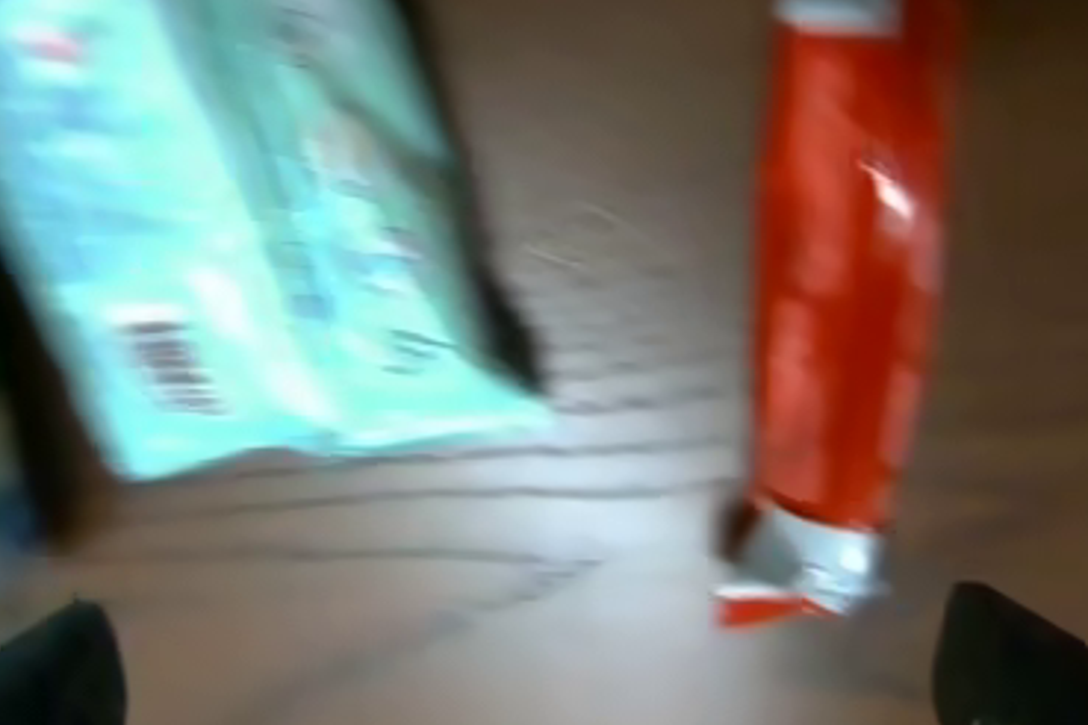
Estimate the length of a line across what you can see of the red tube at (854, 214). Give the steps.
True span ≈ 2.8 cm
Edges: (758, 207), (943, 221)
Apparent span = √((943 - 758)² + (221 - 207)²) = 186 px
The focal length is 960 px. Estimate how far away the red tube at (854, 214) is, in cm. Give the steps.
Depth = focal length · true span / apparent span = 960 · 2.8 / 186 = 14.5 cm
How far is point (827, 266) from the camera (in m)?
0.15
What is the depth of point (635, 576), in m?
0.20
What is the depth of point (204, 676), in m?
0.22
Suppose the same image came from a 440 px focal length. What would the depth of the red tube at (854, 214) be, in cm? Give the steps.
Depth = focal length · true span / apparent span = 440 · 2.8 / 186 = 6.6 cm
